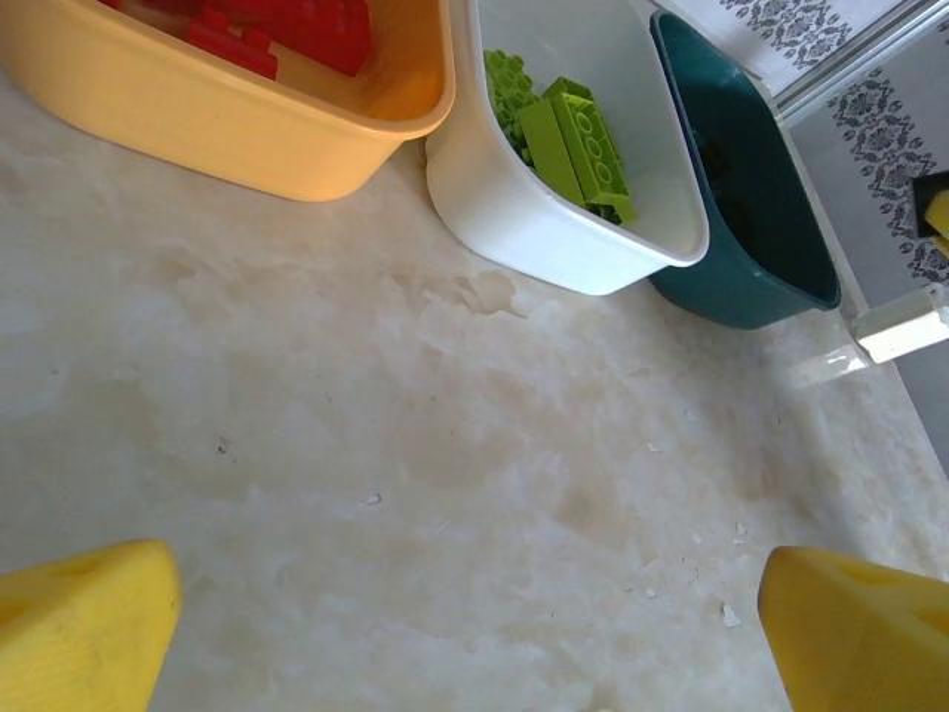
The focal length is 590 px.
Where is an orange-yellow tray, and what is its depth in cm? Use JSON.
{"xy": [307, 134], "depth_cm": 19.9}
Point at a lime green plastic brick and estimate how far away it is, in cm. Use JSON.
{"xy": [598, 166], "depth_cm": 32.6}
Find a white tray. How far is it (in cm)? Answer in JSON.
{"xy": [498, 208], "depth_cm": 26.4}
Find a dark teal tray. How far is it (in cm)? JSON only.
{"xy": [749, 273], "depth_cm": 34.9}
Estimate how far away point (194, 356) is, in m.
0.20
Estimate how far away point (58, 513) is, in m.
0.16
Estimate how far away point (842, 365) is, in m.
0.55
